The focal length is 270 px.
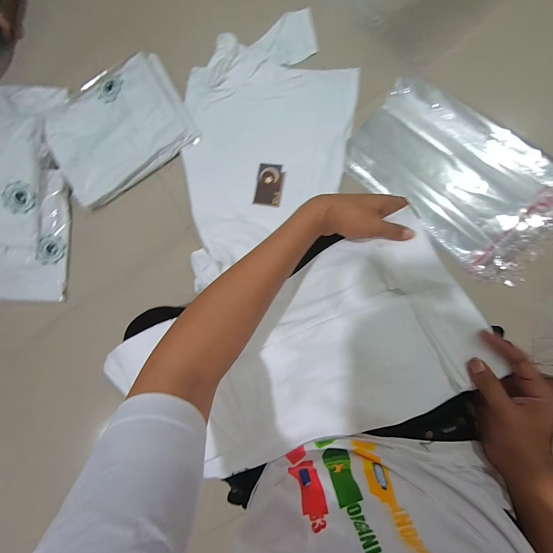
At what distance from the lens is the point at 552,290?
1.639ft

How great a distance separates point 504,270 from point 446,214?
0.149m

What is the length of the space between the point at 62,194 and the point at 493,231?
3.193 feet

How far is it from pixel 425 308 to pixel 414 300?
0.017m

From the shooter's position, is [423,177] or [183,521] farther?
[423,177]

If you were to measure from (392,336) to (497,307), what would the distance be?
0.318m

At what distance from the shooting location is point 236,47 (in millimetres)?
626

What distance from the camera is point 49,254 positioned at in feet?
2.240

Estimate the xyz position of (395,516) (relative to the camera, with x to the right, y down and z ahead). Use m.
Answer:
(0.109, 0.218, 0.247)

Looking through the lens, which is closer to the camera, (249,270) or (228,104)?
(249,270)

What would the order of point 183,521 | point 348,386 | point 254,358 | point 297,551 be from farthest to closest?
1. point 254,358
2. point 348,386
3. point 297,551
4. point 183,521

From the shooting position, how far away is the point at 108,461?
0.647ft

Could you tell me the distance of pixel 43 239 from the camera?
679 mm

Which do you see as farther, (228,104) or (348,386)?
(228,104)

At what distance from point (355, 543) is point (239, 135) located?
69.1cm

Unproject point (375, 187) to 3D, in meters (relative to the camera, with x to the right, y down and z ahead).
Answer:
(0.206, -0.187, 0.568)

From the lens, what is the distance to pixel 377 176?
0.561 metres

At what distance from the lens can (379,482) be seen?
0.286 metres

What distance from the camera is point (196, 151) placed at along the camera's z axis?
2.047ft

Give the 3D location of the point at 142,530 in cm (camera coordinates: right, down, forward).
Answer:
(-8.4, 15.9, 17.1)

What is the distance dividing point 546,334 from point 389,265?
0.370 m

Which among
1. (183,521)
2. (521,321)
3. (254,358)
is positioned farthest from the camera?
(521,321)

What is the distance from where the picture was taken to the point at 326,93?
592 mm
